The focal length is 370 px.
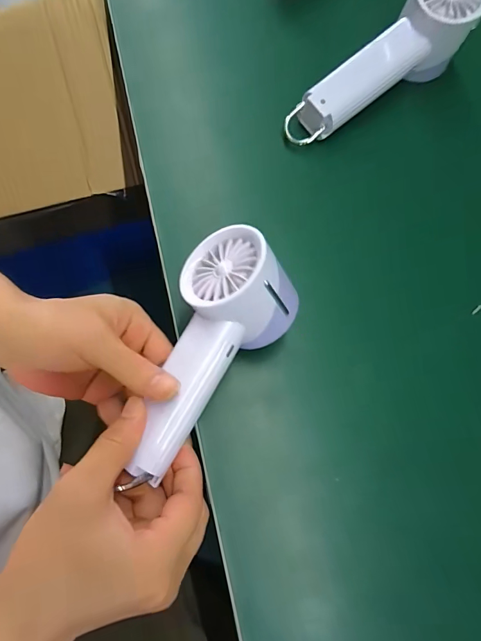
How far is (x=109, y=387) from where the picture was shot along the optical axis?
27.4cm

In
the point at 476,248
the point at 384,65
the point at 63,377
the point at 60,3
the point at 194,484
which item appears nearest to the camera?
the point at 194,484

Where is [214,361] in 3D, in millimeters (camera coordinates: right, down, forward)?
(-18, 29, 233)

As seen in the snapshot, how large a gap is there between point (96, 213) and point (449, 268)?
1.632 ft

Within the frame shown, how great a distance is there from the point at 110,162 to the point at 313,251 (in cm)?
33.9

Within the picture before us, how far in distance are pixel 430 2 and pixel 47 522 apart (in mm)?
492

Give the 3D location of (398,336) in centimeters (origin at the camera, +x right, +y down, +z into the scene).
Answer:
(22.9, 3.2, 59.0)

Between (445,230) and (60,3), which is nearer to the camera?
(60,3)

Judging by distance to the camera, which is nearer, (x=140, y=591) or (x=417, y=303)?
(x=140, y=591)

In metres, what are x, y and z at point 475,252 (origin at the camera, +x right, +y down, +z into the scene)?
(0.305, -0.081, 0.553)

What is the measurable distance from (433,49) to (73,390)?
1.398 ft

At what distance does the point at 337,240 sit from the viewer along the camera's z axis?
0.601 metres

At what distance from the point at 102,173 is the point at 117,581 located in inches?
22.02

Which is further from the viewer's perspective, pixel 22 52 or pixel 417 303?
pixel 417 303

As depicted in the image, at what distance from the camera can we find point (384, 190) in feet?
1.851

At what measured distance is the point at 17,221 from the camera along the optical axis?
0.482 meters

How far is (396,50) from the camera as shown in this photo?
37.3cm

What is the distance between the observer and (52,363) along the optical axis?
0.759ft

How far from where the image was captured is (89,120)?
21.01 inches

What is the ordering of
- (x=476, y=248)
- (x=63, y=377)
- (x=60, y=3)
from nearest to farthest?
(x=63, y=377) < (x=60, y=3) < (x=476, y=248)

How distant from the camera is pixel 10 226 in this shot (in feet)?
1.603

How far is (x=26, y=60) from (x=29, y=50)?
0.43 inches

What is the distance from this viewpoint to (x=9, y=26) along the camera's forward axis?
0.442 metres
